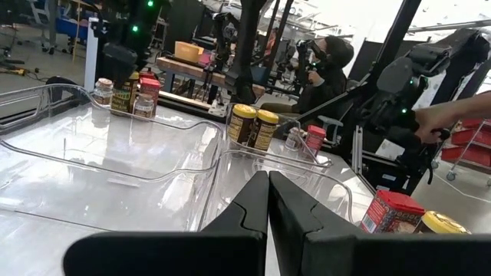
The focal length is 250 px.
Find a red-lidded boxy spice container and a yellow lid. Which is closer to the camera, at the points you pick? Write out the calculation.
Red-lidded boxy spice container: at (394, 214), depth ≈ 37.4 cm
Yellow lid: at (246, 111), depth ≈ 51.5 cm
Compare the depths: 37.4 < 51.5
Closer: red-lidded boxy spice container
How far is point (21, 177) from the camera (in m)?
0.32
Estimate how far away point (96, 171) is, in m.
0.38
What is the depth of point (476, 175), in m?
3.38
